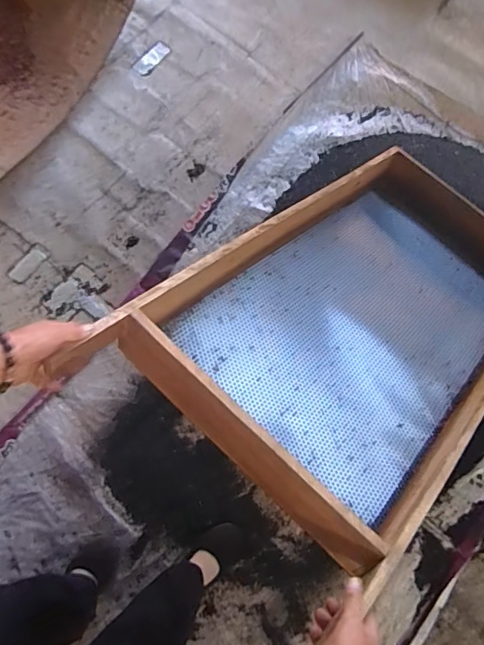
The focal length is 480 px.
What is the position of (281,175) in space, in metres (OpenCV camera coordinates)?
(0.119, -0.387, 1.302)

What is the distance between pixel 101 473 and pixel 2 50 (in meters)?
1.16

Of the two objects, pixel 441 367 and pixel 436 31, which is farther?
pixel 436 31

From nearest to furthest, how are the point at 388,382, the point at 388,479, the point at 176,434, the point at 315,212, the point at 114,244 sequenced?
the point at 388,479 < the point at 388,382 < the point at 315,212 < the point at 176,434 < the point at 114,244

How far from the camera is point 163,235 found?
4.173ft

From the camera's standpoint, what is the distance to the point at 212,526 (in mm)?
1068

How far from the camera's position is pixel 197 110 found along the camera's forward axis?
4.556ft

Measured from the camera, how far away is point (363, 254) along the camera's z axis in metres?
1.04

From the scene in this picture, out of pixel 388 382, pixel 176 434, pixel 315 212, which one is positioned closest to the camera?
pixel 388 382

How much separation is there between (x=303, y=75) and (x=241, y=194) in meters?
0.40

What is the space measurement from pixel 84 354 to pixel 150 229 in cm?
68.2

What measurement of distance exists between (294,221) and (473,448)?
66.5cm

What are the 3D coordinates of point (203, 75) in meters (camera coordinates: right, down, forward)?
(-0.095, -0.690, 1.413)

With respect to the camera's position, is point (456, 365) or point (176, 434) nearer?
point (456, 365)

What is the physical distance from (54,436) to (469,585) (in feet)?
3.29

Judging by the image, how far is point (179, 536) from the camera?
1.07 meters

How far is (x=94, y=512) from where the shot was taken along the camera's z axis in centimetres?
110.5

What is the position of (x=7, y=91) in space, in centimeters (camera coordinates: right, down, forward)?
(-62.3, -61.8, 141.2)

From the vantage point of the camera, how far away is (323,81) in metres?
1.34

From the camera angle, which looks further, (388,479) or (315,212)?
(315,212)

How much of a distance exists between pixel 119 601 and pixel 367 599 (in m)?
0.71

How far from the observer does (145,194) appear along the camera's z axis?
1.32m

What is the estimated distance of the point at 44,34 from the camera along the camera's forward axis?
141.3cm
